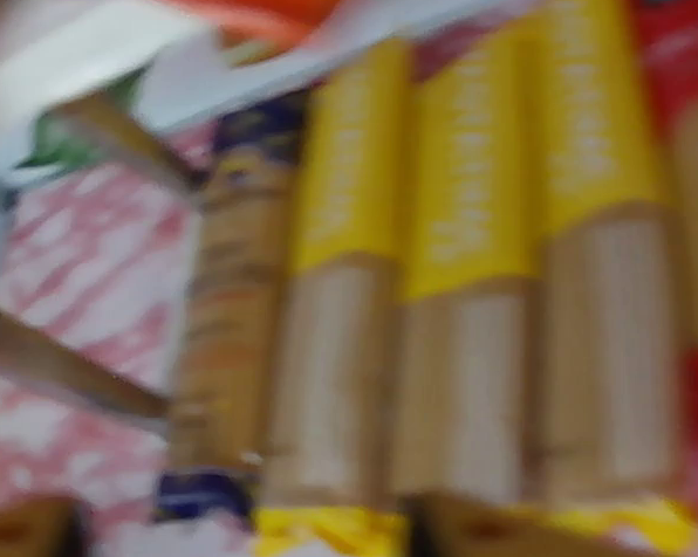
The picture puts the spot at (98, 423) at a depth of 60 cm.
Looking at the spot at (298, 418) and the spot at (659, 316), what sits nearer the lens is the spot at (659, 316).
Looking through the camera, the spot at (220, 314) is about 43 cm away.
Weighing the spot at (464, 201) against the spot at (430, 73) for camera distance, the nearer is the spot at (464, 201).
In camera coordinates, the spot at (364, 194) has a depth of 41 cm.
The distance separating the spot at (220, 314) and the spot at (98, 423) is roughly 24 cm.
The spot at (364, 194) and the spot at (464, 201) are 6 cm apart.
